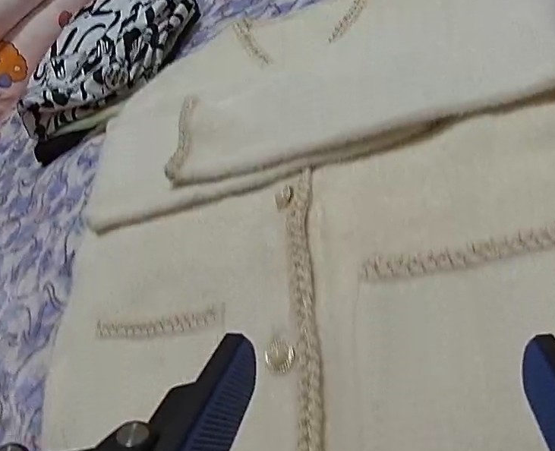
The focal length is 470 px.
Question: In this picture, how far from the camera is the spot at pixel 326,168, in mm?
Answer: It's roughly 395 millimeters from the lens.

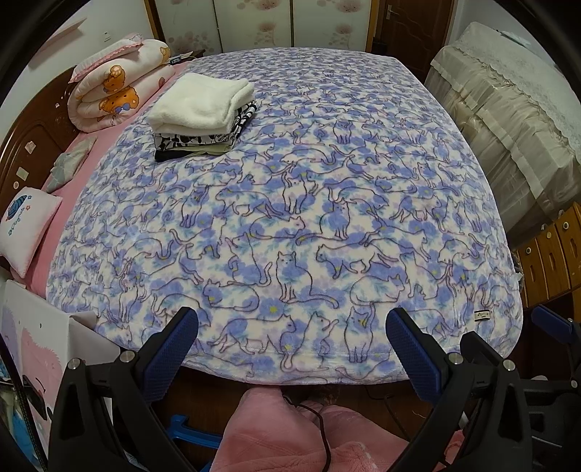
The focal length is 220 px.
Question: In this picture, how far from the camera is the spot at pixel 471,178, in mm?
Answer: It's roughly 528 millimeters from the lens.

